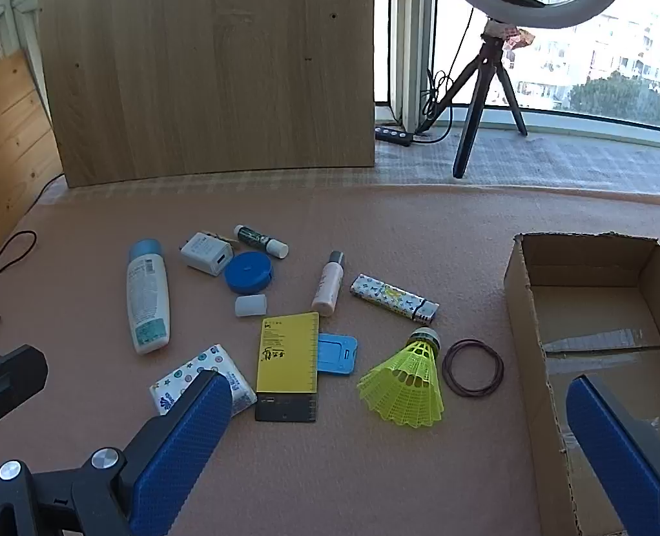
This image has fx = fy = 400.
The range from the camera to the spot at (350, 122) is 19.7 inches.
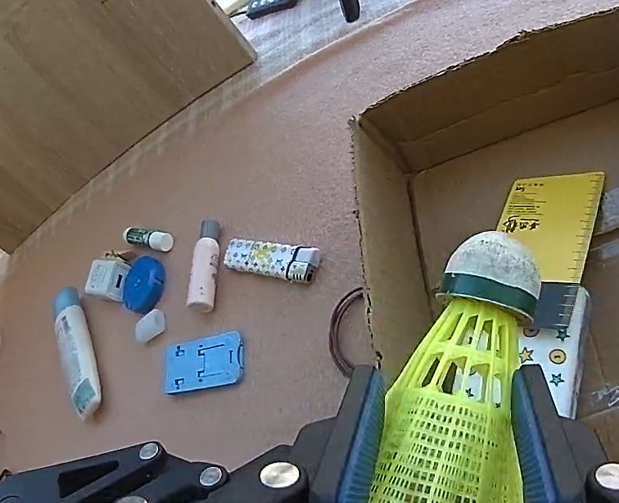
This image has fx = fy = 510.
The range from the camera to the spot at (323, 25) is 17.5 inches.
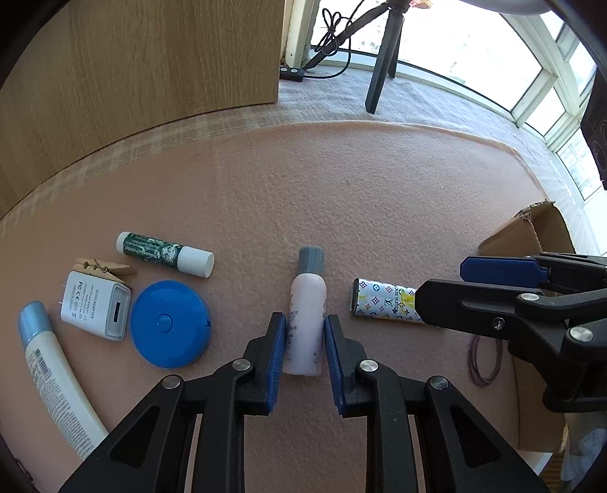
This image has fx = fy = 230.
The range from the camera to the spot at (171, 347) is 4.1 inches.
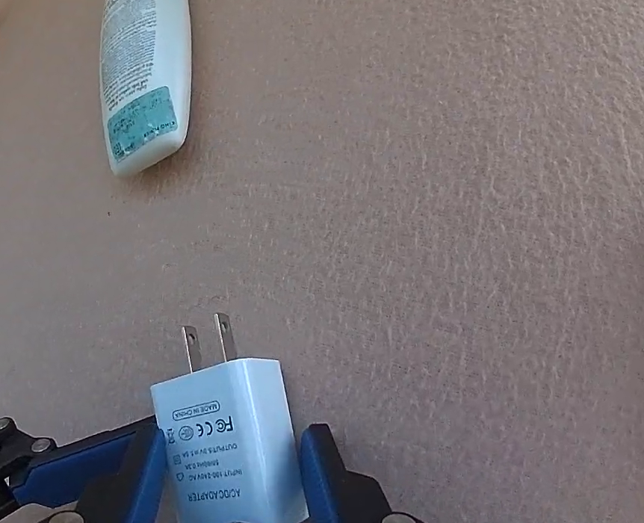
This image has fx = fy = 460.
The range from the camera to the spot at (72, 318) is 6.9 inches.
